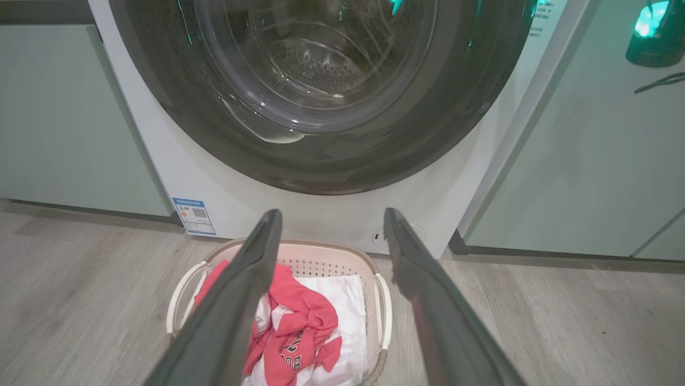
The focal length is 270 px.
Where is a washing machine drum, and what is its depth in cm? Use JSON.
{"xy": [327, 91], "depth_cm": 40.7}
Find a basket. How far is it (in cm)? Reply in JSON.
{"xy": [314, 259], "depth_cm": 49.6}
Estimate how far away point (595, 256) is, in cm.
61.5
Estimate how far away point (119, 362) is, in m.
0.438
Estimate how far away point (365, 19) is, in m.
0.336
